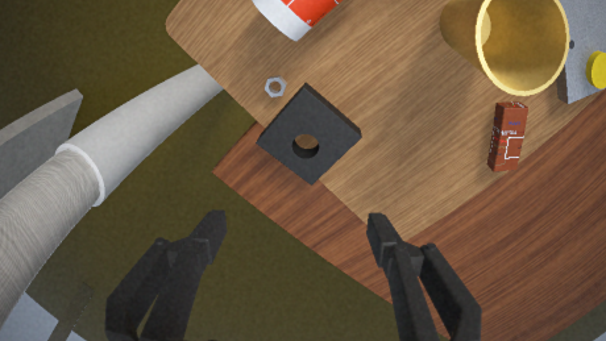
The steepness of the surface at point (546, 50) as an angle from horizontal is 83°.
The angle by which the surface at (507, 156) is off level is 0°.
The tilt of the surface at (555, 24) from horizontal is 83°.
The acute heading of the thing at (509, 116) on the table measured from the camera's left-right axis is 83°.
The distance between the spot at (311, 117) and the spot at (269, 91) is 4 centimetres.
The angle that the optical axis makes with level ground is 59°.
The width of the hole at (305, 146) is 2 centimetres.
